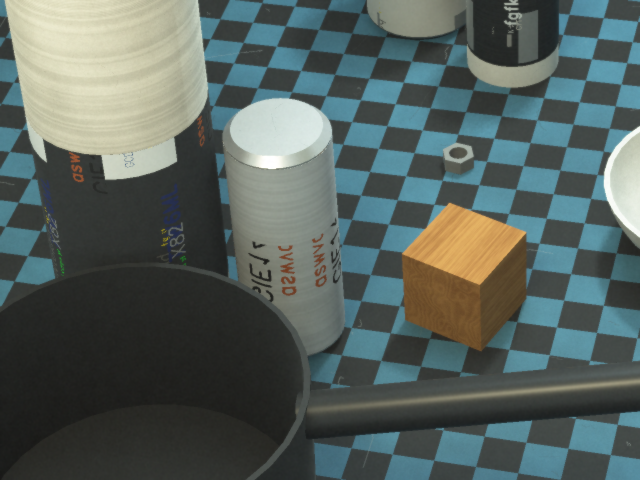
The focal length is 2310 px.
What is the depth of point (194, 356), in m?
1.14
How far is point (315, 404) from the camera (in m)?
1.03
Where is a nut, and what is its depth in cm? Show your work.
Pixel: (458, 158)
Opposite edges: (443, 159), (473, 159)
Size in the image = 473 - 443 = 30 px
Physical size ≈ 1.7 cm
Depth = focal length × physical size / size in the image = 2310 × 1.7 / 30 = 130.9 cm
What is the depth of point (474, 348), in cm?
118.4
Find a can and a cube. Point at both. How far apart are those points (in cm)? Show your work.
Can: pixel (287, 214), depth ≈ 111.7 cm
Cube: pixel (465, 276), depth ≈ 115.7 cm
Difference in the image plane ≈ 9.4 cm
Depth difference = 115.7 - 111.7 = 4.0 cm
Straight-line distance = √(difference in the image plane² + depth difference²) = √(9.4² + 4.0²) = 10.2 cm
